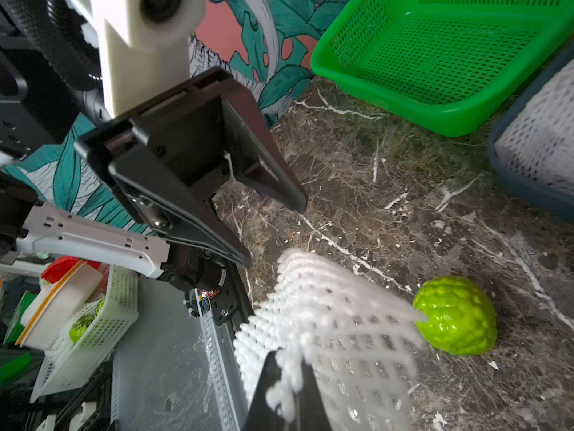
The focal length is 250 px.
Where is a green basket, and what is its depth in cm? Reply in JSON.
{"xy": [428, 109], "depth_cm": 30.7}
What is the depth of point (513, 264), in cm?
27.9
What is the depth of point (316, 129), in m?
0.568
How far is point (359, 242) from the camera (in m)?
0.402
